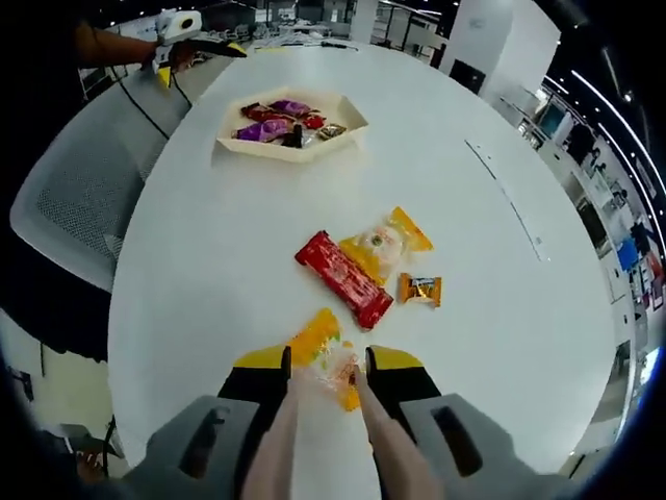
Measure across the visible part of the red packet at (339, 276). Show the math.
Real span: about 8.3 cm
Edge pixels: (307, 243), (380, 317)
Span in the image = sqrt((380 - 307)^2 + (317 - 243)^2) = 104 px
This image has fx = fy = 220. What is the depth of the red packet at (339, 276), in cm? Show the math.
Distance from the camera = focal length * real span / span in the image = 220 * 8.3 / 104 = 17.6 cm
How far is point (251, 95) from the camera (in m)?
0.351
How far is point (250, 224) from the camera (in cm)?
19.8
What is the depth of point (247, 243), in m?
0.188
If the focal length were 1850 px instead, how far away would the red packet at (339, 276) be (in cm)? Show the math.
Distance from the camera = focal length * real span / span in the image = 1850 * 8.3 / 104 = 147.6 cm
